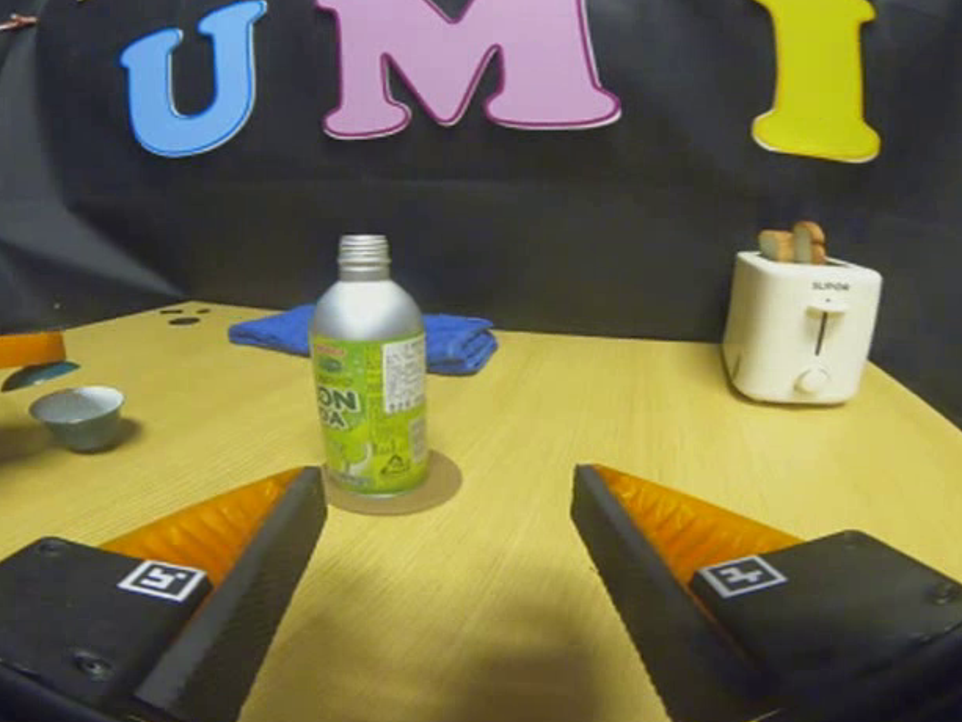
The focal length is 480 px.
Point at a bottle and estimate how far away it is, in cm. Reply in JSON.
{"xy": [371, 374], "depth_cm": 24.7}
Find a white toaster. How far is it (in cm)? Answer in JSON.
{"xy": [799, 325], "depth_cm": 33.7}
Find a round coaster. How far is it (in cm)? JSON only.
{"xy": [440, 485], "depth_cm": 27.9}
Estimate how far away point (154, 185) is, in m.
0.695
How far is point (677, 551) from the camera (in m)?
0.086
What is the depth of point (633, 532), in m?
0.098
